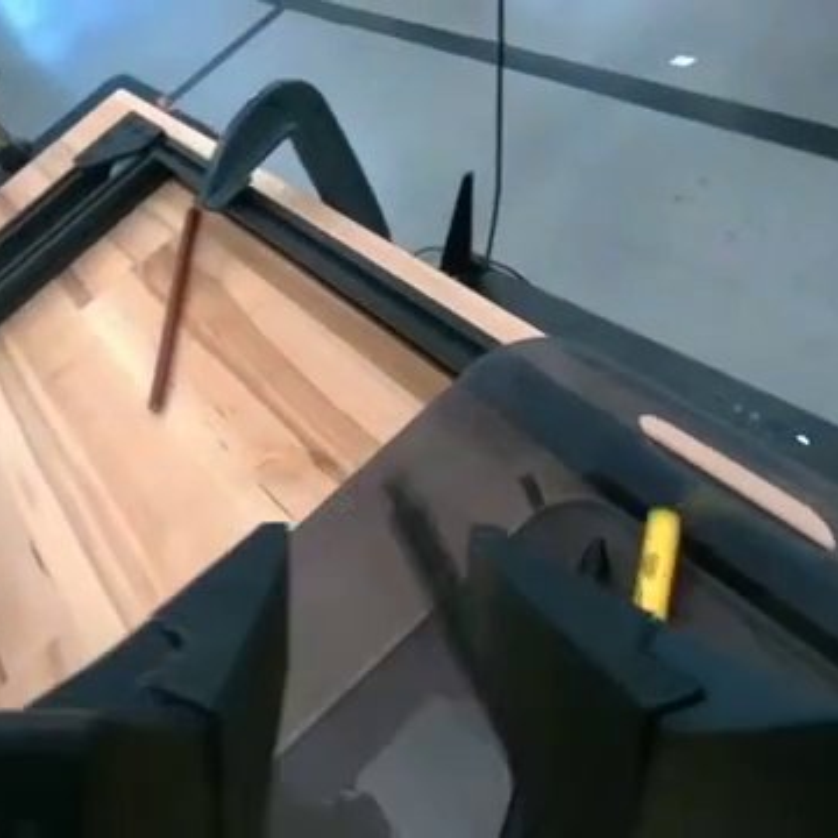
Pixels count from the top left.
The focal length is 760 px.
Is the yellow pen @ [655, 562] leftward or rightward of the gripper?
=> right
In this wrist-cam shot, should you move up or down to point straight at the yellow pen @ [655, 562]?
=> down
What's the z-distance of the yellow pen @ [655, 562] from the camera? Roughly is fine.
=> 24 centimeters
